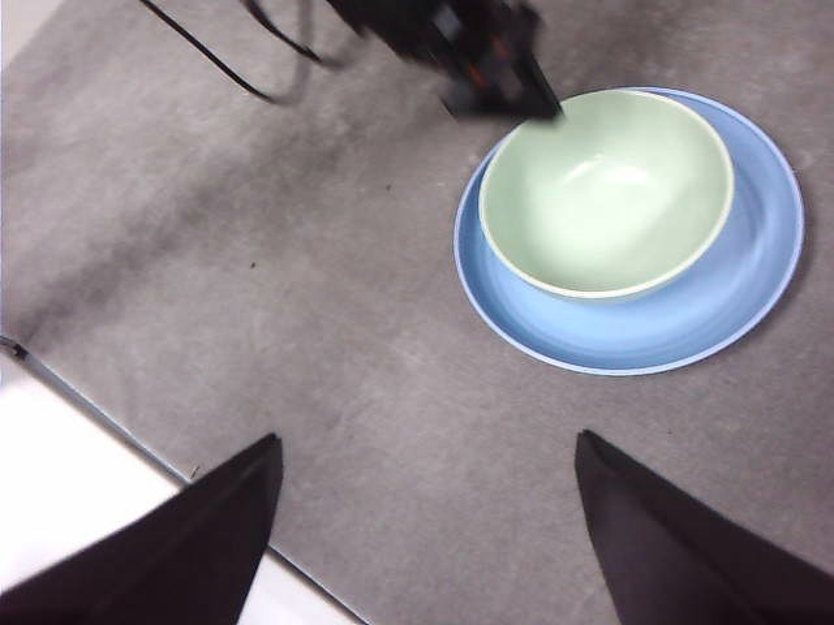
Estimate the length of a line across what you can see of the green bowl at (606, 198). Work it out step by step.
Physical span ≈ 14.1 cm
Edge pixels: (480, 194), (733, 194)
Span in the image = 733 − 480 = 253 px
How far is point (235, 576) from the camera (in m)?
0.100
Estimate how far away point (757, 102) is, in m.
0.394
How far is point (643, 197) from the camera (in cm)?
38.5
